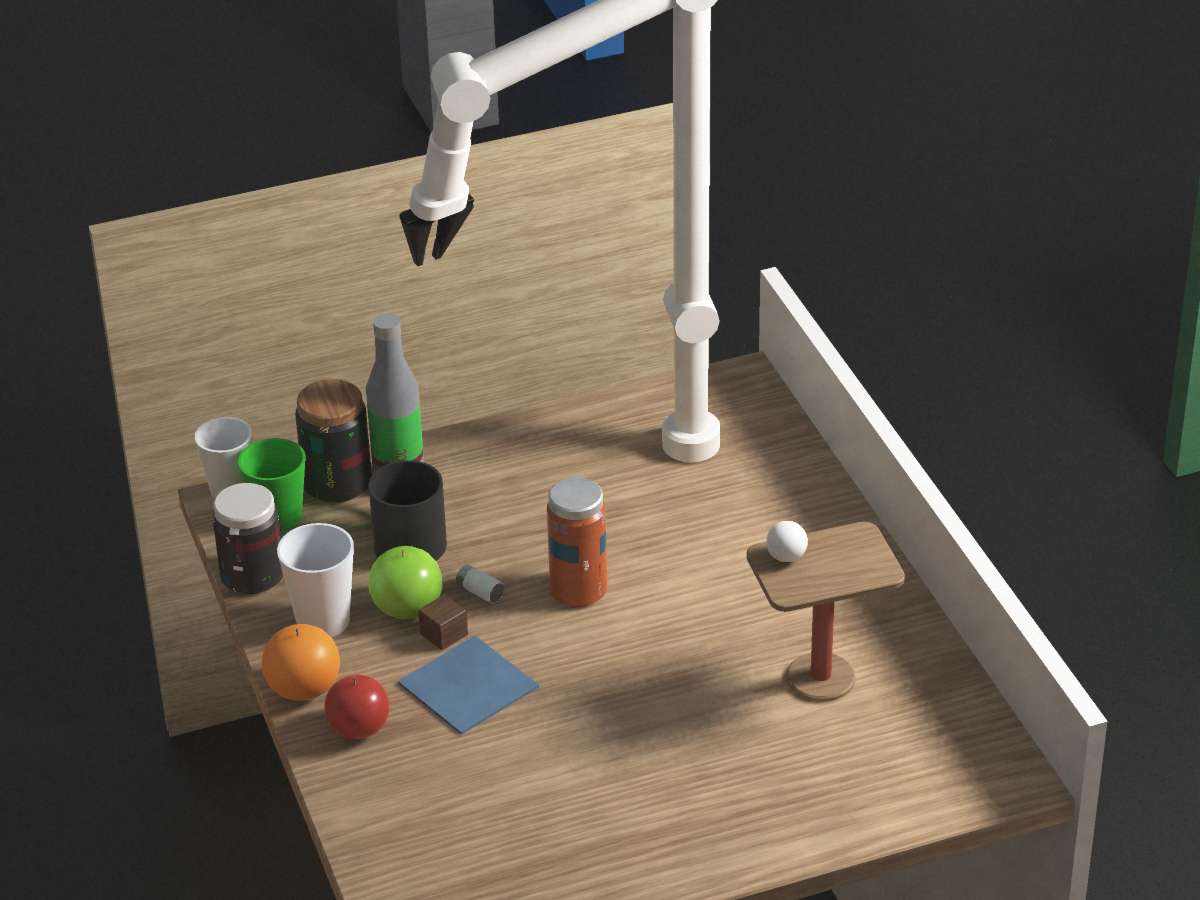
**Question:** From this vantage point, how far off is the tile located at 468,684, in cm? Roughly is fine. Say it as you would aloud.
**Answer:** Three hundred eleven centimetres.

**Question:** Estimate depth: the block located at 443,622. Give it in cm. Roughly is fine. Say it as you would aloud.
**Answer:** Three hundred fourteen centimetres.

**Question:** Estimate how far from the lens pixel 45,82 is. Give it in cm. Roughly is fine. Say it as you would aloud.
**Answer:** Five hundred forty-seven centimetres.

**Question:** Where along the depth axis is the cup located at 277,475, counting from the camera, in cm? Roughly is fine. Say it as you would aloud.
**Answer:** Three hundred thirty-four centimetres.

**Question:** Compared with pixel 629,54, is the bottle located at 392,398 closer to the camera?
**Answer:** Yes.

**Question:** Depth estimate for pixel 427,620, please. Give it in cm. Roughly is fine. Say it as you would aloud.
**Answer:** Three hundred fifteen centimetres.

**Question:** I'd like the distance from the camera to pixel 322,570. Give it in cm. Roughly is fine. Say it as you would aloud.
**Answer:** Three hundred ten centimetres.

